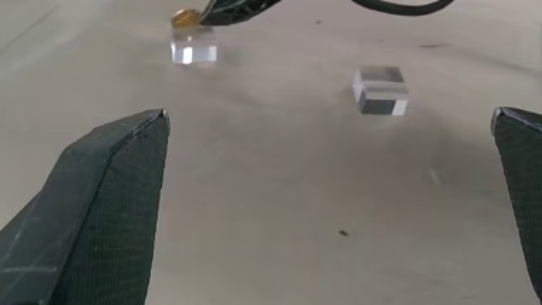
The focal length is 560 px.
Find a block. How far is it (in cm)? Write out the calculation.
Pixel: (380, 87)
Opposite edges: (354, 91), (407, 91)
Size in the image = 407 - 354 = 53 px
Actual size ≈ 3.3 cm
Distance = focal length × actual size / size in the image = 560 × 3.3 / 53 = 34.9 cm
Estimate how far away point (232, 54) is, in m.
0.387
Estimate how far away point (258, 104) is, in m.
0.350
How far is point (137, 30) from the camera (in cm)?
40.1
